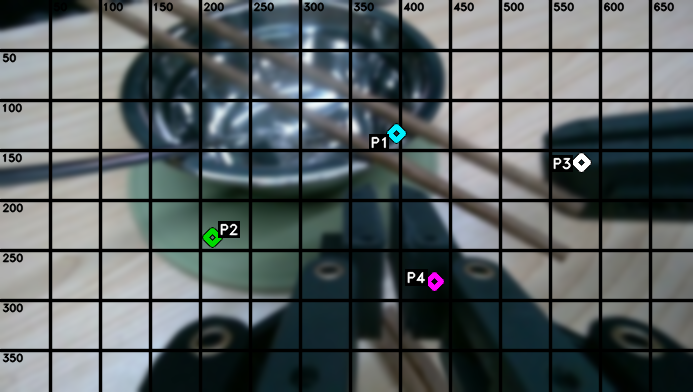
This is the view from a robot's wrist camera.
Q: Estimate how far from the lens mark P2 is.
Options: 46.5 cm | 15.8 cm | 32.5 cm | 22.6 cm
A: 15.8 cm
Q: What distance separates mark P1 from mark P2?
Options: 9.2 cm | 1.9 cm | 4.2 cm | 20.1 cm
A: 9.2 cm
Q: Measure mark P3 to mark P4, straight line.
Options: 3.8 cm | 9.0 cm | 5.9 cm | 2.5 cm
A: 5.9 cm
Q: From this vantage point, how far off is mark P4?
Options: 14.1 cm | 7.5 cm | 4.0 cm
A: 7.5 cm
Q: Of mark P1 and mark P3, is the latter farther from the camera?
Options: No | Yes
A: No
